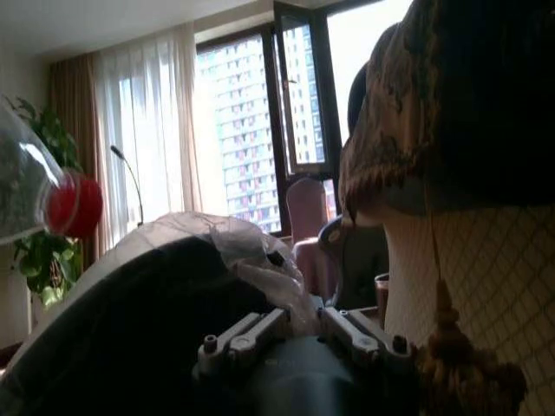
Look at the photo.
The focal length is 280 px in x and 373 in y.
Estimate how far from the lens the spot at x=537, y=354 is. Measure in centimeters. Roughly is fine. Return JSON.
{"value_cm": 33}
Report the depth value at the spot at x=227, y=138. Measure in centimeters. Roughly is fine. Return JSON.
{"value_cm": 310}
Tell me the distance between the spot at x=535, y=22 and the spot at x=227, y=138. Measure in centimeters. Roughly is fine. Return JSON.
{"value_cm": 300}
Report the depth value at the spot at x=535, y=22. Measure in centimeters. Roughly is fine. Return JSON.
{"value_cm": 25}
